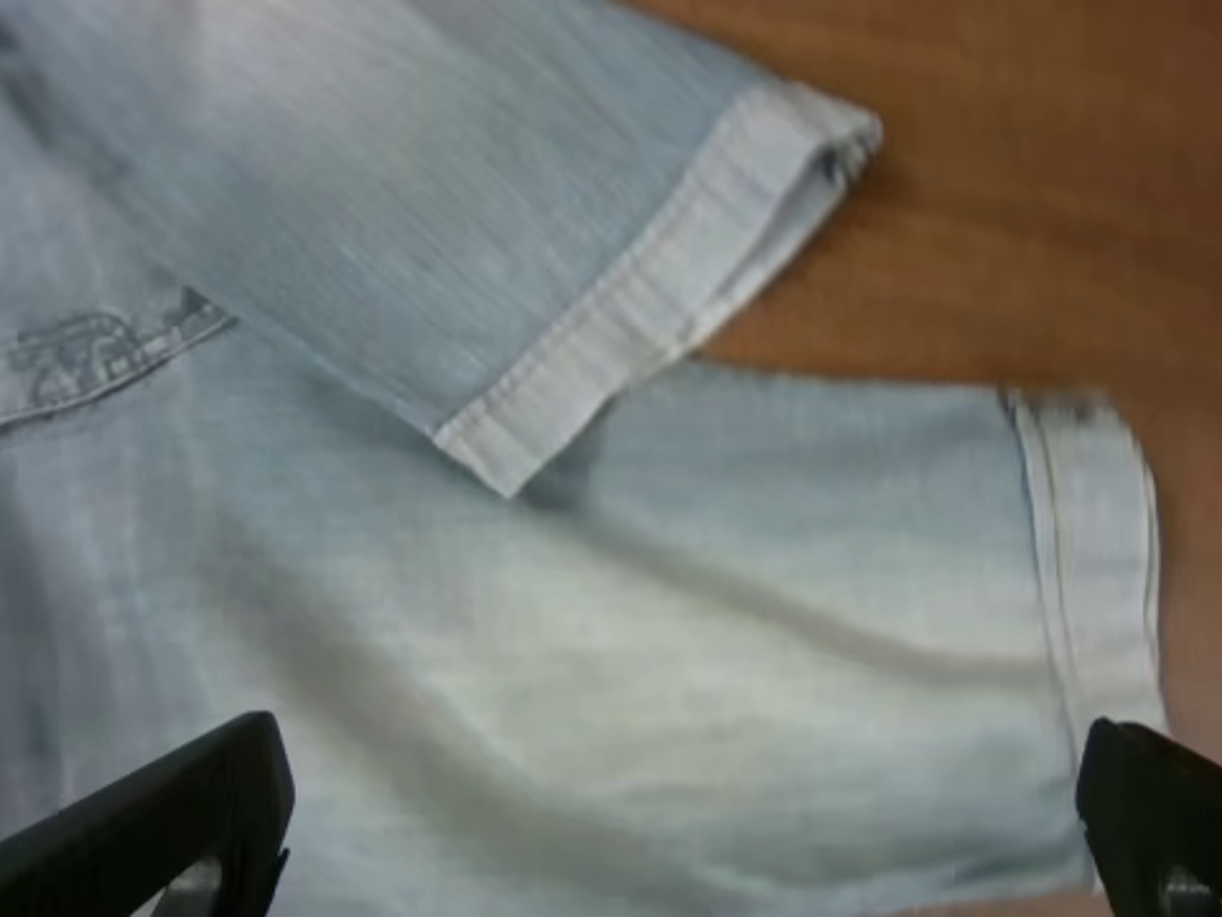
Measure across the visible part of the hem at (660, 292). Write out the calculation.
Physical span ≈ 19.3 cm
Endpoints: (487, 484), (834, 100)
Span in pixels = √((834 - 487)² + (484 - 100)²) = 518 px
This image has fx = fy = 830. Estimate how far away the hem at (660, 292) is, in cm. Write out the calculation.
Distance = focal length · physical span / span in pixels = 830 · 19.3 / 518 = 30.9 cm
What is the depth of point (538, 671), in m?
0.29
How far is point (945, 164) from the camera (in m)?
0.31
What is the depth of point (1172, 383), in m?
0.29
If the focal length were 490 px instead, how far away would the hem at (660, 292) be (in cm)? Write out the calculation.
Distance = focal length · physical span / span in pixels = 490 · 19.3 / 518 = 18.3 cm
